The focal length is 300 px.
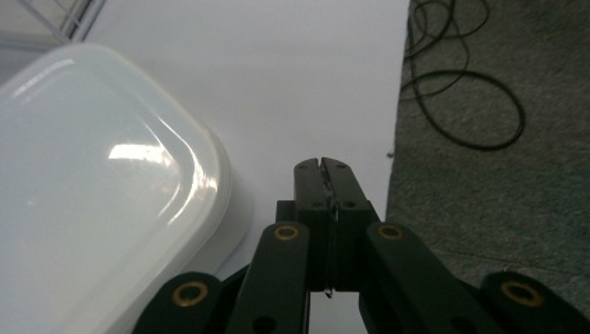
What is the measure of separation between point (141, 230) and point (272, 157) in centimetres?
8.5

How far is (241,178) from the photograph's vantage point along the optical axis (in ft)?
0.57

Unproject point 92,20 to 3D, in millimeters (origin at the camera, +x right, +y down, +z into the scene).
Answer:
(-152, -110, 226)

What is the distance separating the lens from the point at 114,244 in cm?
17.0

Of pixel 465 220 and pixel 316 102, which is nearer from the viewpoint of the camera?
pixel 316 102

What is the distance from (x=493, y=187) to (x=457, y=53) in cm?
46.8

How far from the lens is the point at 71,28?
21.5cm

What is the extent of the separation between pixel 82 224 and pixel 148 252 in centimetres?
4.6

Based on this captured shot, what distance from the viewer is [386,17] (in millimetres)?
204

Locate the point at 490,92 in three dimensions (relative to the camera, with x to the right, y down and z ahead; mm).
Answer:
(625, -236, 957)

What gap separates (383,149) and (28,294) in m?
0.21

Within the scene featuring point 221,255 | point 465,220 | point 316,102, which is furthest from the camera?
point 465,220

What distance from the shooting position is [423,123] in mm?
944

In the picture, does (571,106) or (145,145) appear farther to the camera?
(571,106)

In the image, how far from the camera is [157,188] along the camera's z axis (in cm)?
17.8

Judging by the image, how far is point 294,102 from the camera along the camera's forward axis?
0.19 m

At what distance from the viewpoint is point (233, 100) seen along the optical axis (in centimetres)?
19.3
